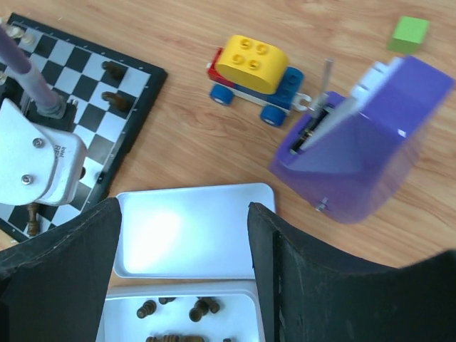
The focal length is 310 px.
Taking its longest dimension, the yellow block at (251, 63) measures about 6.0 centimeters.
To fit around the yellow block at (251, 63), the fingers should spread 4.2 centimeters.
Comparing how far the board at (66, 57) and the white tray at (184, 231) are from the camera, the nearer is the white tray.
